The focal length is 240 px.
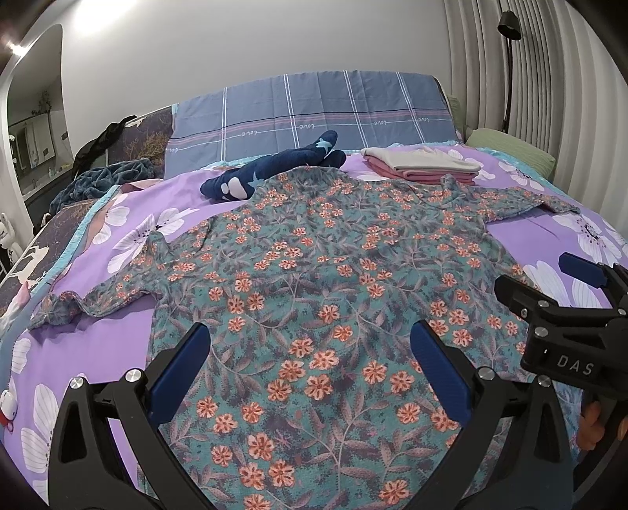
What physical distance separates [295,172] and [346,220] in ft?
0.529

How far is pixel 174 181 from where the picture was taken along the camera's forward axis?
26.65 inches

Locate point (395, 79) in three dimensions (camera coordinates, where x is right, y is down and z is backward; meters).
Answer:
(0.465, -0.966, -1.007)

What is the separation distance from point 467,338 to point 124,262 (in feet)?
1.818

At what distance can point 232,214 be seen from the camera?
408mm

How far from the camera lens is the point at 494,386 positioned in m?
0.052

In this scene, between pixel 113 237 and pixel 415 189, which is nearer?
pixel 415 189

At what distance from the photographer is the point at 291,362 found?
183 mm

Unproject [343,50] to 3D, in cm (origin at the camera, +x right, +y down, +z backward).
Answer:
(18.8, -117.6, -100.3)

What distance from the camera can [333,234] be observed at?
33.9 cm

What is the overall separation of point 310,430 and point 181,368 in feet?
0.359

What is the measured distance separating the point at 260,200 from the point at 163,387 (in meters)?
0.403

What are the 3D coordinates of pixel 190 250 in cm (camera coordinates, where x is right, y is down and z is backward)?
(-18.0, -0.7, -32.9)

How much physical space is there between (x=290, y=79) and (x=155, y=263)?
3.653 feet

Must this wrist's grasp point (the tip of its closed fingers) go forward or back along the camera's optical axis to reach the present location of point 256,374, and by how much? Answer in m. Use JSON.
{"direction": "forward", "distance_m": 0.046}

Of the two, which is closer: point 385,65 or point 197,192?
point 197,192

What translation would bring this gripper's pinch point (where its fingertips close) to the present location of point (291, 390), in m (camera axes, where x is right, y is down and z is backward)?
(-0.014, 0.069, -0.034)

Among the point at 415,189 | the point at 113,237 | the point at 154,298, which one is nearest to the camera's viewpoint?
the point at 154,298

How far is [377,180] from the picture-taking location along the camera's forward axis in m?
0.481

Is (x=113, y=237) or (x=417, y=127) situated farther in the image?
(x=417, y=127)

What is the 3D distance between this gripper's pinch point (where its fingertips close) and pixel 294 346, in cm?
7.9

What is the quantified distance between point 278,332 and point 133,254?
37.9 cm

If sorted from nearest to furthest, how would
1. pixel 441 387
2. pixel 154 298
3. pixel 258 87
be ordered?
pixel 441 387, pixel 154 298, pixel 258 87

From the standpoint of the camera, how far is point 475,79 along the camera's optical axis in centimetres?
93.7

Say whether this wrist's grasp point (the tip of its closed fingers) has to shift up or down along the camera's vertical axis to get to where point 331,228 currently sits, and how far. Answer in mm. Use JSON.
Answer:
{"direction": "up", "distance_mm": 75}

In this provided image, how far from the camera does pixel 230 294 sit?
241 millimetres

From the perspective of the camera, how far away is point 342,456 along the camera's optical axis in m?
0.117
